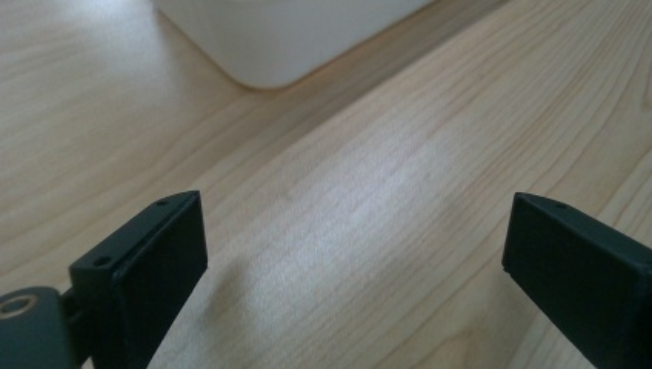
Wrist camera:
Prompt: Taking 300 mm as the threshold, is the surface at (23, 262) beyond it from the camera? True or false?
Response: False.

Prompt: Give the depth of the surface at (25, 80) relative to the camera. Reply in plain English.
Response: Roughly 161 mm.

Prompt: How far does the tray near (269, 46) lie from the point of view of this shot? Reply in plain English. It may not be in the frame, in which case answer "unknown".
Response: 126 mm.

